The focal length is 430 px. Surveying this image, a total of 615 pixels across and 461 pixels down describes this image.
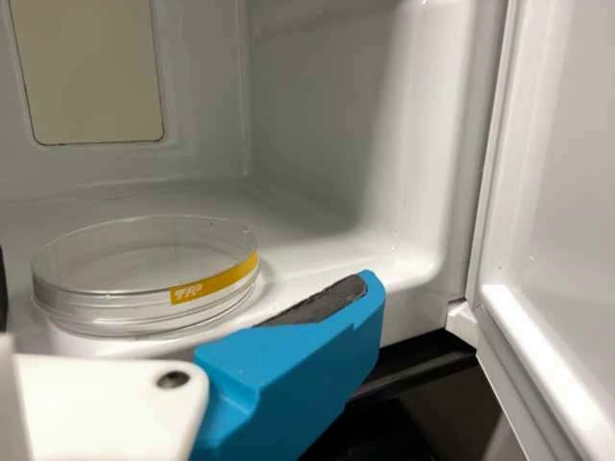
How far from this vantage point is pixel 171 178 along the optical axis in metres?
0.369

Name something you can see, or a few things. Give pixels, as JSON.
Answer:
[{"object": "back wall", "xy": [202, 95]}, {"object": "petri dish", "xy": [143, 278]}, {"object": "side wall", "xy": [326, 106]}]

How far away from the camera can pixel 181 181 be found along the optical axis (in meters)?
0.373
